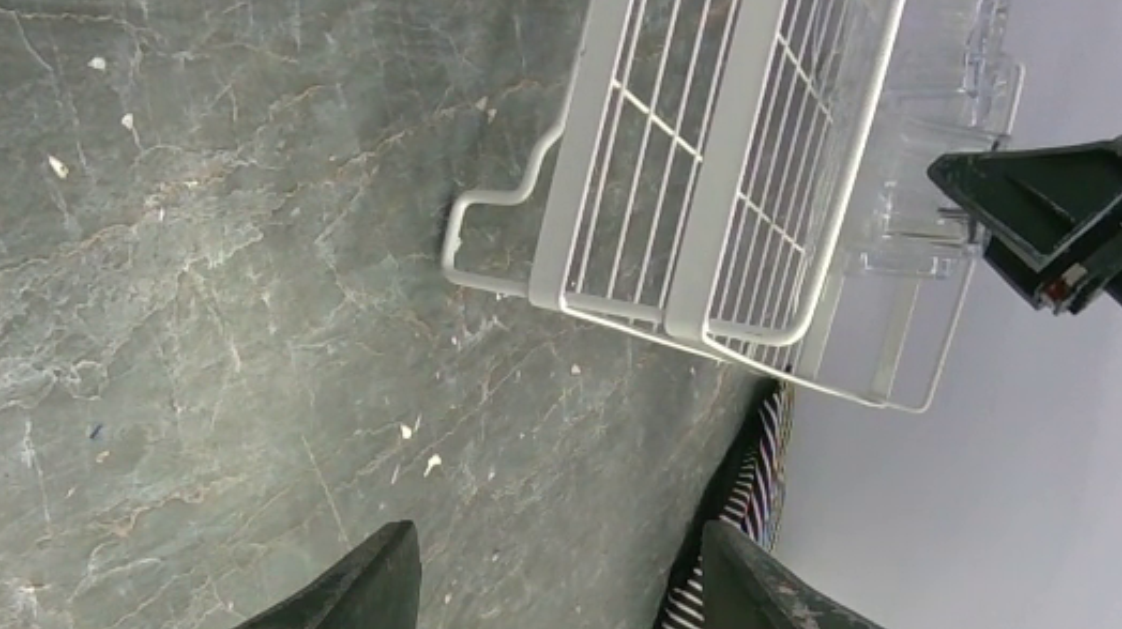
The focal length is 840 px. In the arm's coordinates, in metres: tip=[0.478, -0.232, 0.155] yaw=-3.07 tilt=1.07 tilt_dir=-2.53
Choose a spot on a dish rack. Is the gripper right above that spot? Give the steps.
Dish rack: pixel (724, 88)
Going straight down, the gripper lands at: (108, 380)
Offset right in the image ~ 0.154 m
Offset up in the image ~ 0.069 m
Image right, in the arm's axes = (cos(yaw), sin(yaw)) = (cos(-3.07), sin(-3.07)) = (-0.997, -0.072)
Image up, in the arm's axes = (-sin(yaw), cos(yaw)) = (0.072, -0.997)
Move = offset right * image right + offset up * image up = 0.154 * (-0.997, -0.072) + 0.069 * (0.072, -0.997) = (-0.149, -0.080) m
Goal = tip + move = (0.478, -0.232) + (-0.149, -0.080) = (0.329, -0.312) m
Length of the move = sqrt((-0.149)**2 + (-0.080)**2) = 0.169 m
Lined up (within 0.02 m)? 0.169 >= 0.02, so no
